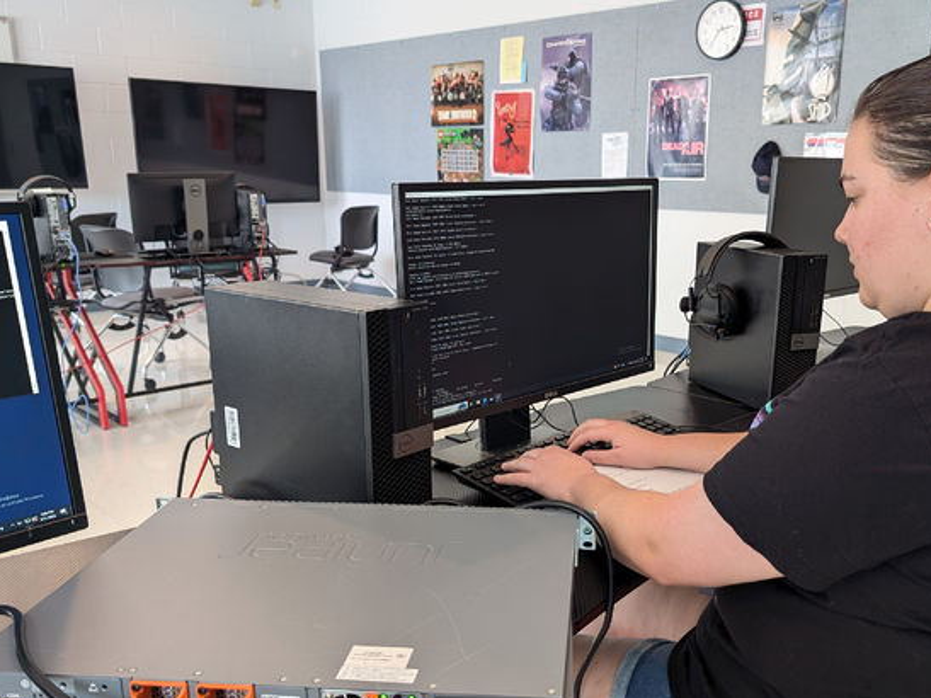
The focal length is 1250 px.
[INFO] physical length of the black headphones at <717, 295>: 0.6 feet.
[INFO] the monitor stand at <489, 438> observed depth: 6.0 feet.
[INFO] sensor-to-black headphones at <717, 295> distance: 7.1 feet.
